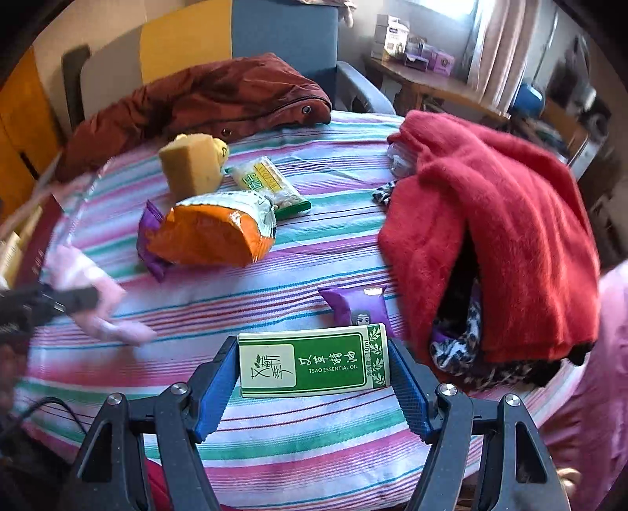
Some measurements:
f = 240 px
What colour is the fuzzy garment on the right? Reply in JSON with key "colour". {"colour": "red"}
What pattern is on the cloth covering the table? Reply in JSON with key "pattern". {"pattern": "stripes"}
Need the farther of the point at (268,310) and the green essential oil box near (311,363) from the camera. the point at (268,310)
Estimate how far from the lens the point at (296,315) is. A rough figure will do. 0.19 metres
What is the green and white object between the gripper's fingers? It is a small box with printed text on it.
